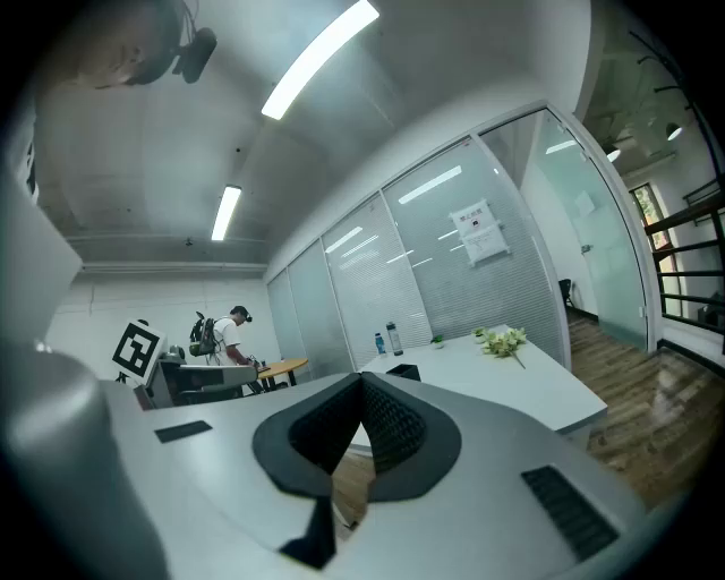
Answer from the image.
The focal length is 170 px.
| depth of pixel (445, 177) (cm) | 134.1 |
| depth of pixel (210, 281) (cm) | 316.1 |
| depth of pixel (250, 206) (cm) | 289.8 |
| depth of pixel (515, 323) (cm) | 106.0 |
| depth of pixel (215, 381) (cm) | 15.5 |
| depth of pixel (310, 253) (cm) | 265.4 |
